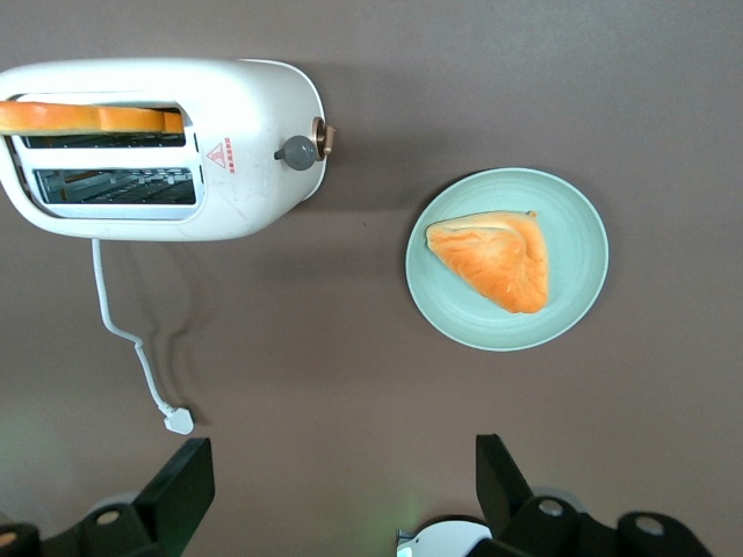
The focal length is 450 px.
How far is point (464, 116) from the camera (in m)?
0.424
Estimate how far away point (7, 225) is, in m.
0.542
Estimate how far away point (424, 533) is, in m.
0.638
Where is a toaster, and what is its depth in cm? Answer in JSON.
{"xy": [246, 159], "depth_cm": 30.5}
